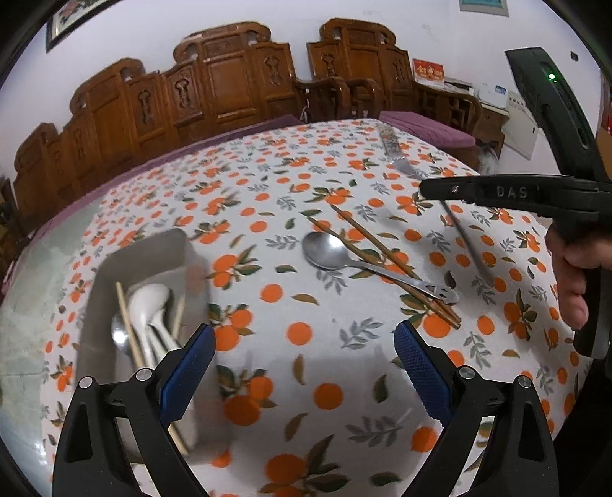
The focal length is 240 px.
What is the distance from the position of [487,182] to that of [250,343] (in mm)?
206

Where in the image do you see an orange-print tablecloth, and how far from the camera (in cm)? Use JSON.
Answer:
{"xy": [291, 190], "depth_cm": 33.8}

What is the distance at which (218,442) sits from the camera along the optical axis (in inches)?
4.34

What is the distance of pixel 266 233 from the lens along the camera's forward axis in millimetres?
275

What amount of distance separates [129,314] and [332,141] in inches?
19.81

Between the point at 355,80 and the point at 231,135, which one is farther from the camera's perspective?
the point at 231,135

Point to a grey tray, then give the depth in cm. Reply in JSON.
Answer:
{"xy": [195, 275], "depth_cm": 19.5}

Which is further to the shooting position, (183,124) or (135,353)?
(183,124)

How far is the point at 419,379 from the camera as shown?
8.3cm

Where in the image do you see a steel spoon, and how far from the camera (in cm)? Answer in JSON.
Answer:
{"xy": [329, 252], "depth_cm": 23.6}

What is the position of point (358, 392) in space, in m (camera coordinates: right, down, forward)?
(0.039, 0.096, 0.148)

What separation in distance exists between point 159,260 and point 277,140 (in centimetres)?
41.6

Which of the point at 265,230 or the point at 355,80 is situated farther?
the point at 355,80

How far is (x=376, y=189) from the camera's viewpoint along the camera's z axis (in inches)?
12.79

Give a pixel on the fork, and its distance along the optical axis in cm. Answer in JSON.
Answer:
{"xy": [457, 223], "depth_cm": 26.5}

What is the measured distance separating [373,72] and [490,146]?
3.117 feet

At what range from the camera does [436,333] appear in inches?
6.74

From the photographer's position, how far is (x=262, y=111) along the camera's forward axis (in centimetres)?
103.7

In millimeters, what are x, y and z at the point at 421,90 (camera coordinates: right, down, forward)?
(736, -1080, 1071)

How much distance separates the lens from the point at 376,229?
0.27 metres

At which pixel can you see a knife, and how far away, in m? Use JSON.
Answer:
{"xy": [394, 152], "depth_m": 0.426}

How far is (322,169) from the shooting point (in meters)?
0.38
